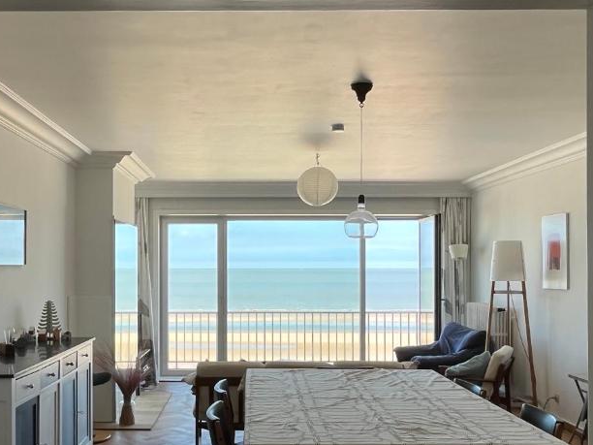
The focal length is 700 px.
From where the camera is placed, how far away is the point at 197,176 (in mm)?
8193

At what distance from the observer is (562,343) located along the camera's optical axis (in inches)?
261

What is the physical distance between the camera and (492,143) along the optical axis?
20.4ft

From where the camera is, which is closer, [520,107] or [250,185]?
[520,107]

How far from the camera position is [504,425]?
127 inches

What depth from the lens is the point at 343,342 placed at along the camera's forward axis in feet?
32.5

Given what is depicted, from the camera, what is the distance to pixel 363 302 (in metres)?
9.73

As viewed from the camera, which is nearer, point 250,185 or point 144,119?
point 144,119

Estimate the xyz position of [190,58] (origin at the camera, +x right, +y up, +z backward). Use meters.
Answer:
(-0.54, 0.82, -3.54)

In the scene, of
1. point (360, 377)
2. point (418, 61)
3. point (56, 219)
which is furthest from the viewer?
point (56, 219)

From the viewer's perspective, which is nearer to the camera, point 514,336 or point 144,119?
point 144,119

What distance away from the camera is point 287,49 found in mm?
3423

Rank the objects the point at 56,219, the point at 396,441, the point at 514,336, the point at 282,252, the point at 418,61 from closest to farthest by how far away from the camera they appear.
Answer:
1. the point at 396,441
2. the point at 418,61
3. the point at 56,219
4. the point at 514,336
5. the point at 282,252

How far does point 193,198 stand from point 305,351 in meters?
2.81

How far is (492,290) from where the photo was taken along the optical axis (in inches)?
297

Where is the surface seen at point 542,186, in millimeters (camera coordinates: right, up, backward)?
(2378, 340, -7077)

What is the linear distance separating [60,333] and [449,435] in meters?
3.37

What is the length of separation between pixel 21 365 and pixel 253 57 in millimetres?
2084

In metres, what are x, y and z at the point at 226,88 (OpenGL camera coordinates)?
(-0.42, 0.78, -4.14)

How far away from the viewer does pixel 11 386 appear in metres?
3.37

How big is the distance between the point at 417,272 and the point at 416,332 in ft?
2.80

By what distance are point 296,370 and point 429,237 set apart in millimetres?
5044

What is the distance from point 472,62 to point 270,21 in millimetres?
1240
